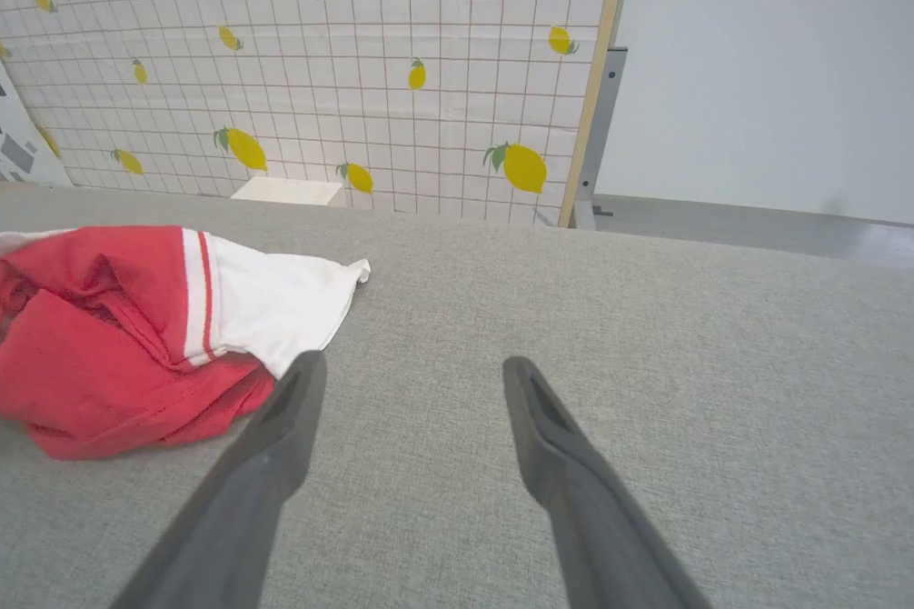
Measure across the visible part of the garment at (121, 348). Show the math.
Physical span ≈ 12.2 cm
Edges: (120, 226), (123, 451)
Span in pixels = √((123 − 120)² + (451 − 226)²) = 225 px
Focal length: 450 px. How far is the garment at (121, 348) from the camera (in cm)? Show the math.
Distance from the camera = focal length × physical span ÷ span in pixels = 450 × 12.2 ÷ 225 = 24.4 cm
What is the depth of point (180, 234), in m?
0.261
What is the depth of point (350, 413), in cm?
24.7
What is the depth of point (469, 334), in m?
0.289
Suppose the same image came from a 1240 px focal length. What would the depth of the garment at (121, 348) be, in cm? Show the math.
Distance from the camera = focal length × physical span ÷ span in pixels = 1240 × 12.2 ÷ 225 = 67.2 cm
